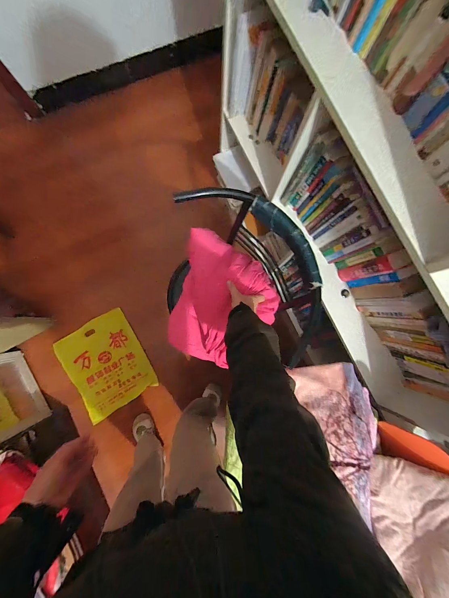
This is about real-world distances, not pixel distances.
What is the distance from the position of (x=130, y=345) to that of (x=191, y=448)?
0.66 meters

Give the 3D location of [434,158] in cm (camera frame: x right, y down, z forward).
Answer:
(36.2, -24.2, 39.3)

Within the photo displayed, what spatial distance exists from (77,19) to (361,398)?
6.448 feet

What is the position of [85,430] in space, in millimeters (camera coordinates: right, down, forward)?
(-687, 651, 1128)

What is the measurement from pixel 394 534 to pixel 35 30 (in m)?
2.28

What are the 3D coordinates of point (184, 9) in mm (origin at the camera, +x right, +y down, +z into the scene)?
(-202, -1458, 1148)

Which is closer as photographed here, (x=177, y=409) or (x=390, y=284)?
(x=390, y=284)

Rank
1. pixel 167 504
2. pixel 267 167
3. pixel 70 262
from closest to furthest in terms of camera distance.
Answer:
pixel 167 504
pixel 267 167
pixel 70 262

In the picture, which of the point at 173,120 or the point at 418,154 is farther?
the point at 173,120

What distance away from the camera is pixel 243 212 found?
0.67 m

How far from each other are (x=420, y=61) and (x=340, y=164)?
0.20 metres

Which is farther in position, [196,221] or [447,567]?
[196,221]

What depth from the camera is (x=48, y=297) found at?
1.52 metres

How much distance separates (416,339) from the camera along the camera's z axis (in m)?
0.61

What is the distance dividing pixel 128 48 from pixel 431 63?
4.991ft

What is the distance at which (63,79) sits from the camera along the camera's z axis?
3.944 feet

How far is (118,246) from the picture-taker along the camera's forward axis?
158.8cm

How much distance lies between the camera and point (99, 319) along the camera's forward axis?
1194 millimetres

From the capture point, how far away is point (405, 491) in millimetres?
551

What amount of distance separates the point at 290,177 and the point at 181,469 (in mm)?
920

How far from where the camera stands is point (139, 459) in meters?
1.01

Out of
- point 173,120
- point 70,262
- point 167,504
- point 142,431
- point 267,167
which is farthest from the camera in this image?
point 70,262

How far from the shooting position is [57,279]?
4.995 feet
